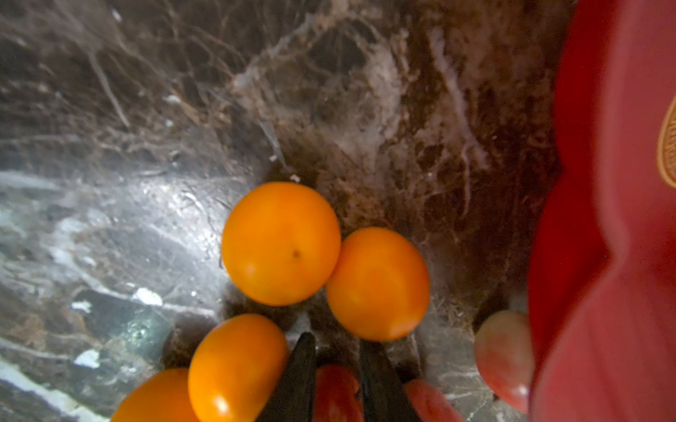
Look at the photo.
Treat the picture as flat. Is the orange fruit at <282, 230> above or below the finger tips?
In the picture, the orange fruit at <282, 230> is above the finger tips.

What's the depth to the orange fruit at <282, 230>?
The depth is 56 millimetres.

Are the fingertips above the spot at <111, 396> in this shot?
Yes.

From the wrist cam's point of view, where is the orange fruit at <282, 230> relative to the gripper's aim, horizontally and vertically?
Correction is 13 millimetres to the left and 59 millimetres up.

